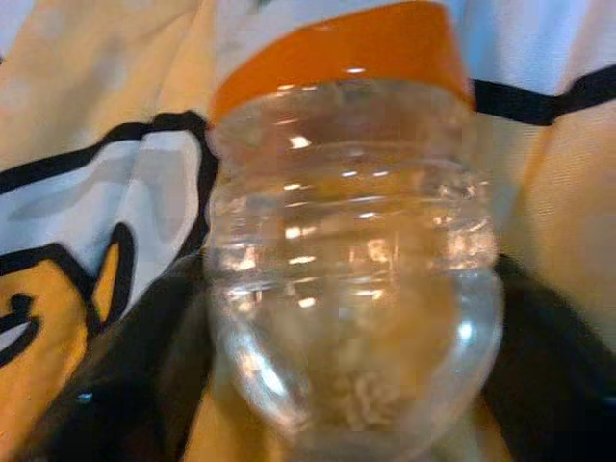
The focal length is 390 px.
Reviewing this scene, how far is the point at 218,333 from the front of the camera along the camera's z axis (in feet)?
0.244

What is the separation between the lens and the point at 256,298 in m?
0.072

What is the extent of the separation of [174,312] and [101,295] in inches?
2.03

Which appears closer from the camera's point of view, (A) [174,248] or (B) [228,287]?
(B) [228,287]

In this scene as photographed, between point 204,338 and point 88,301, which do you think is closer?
point 204,338

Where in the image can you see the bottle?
(352, 249)

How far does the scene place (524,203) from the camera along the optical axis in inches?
3.40

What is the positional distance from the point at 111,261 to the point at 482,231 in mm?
104

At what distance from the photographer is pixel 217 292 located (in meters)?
0.079

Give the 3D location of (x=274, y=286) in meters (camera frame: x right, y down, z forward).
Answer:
(-0.007, 0.010, 0.071)

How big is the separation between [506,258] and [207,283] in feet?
0.202

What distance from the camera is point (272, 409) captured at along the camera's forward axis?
0.073m

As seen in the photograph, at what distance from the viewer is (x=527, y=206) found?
3.41 inches

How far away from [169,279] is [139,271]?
0.038 meters

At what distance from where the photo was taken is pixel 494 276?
7.1cm

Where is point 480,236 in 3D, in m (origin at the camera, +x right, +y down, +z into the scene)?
(0.031, 0.001, 0.072)

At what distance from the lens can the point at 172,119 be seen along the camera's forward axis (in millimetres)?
127
